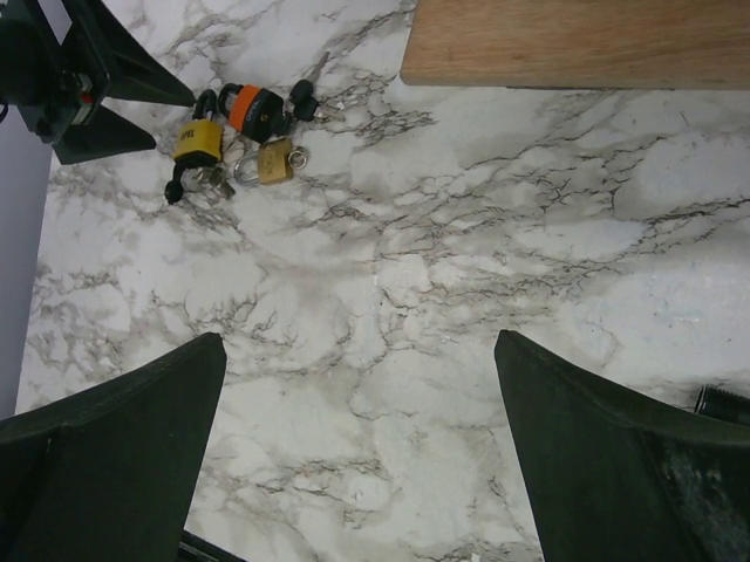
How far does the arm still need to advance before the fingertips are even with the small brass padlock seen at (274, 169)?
25.7 centimeters
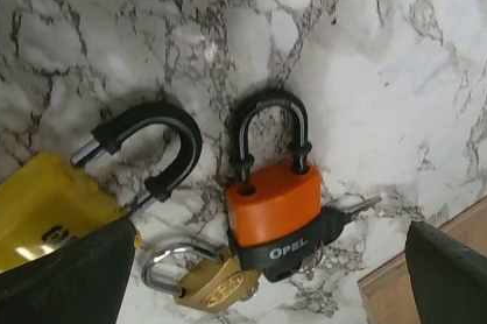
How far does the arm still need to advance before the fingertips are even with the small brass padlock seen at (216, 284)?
2.0 centimeters
